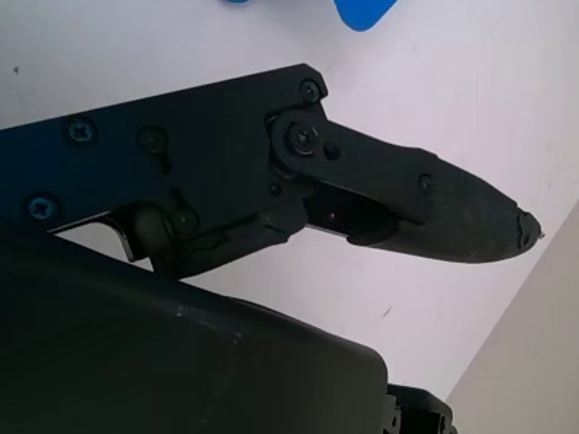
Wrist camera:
How far is the surface at (364,279) away from the surface at (508,372)?
=> About 11.3 inches apart.
From the surface at (164,9), how far is the surface at (138,58)?
=> Around 0.8 inches, point to point.
Tell me whether the surface at (408,3) is closer to the camera than the surface at (138,58). Reply YES or NO.
=> NO
How far does the camera sit from the surface at (508,372)?
=> The camera is 22.3 inches from the surface at (508,372).
Measure the surface at (92,79) to the surface at (408,3), straight line.
=> Just about 7.2 inches.
What's the distance from my viewpoint to the surface at (90,125)?
=> The depth is 3.0 inches.
depth from camera for the surface at (92,79)
=> Roughly 8.3 inches from the viewpoint.
